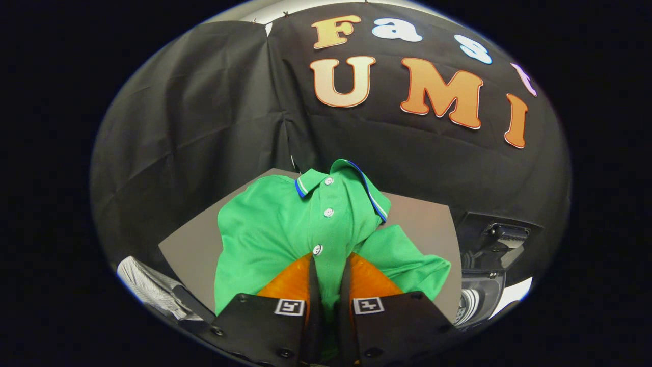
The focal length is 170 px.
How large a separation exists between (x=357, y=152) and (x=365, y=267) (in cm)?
82.7

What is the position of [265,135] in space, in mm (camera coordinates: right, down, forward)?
(-349, -338, 809)

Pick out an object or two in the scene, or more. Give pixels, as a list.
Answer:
- grey desk (193, 250)
- green polo shirt (285, 229)

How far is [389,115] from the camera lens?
675 mm

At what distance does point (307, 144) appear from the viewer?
1015 millimetres

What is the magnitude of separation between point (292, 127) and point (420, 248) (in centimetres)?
97.1

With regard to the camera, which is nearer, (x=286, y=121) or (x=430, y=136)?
(x=430, y=136)

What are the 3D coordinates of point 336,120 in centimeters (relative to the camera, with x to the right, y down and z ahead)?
(3.5, -42.9, 81.4)

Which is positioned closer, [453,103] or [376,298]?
[376,298]

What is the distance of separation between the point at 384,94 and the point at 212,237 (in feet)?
2.770

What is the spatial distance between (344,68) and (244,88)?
50.4 centimetres

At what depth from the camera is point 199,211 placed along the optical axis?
2.028ft

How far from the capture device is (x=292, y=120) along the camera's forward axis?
2.945ft

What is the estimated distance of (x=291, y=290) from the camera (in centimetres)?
8.1

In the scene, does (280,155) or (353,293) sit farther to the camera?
(280,155)

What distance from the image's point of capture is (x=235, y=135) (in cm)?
66.9

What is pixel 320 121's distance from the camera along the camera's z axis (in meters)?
0.862

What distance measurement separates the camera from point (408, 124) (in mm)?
656
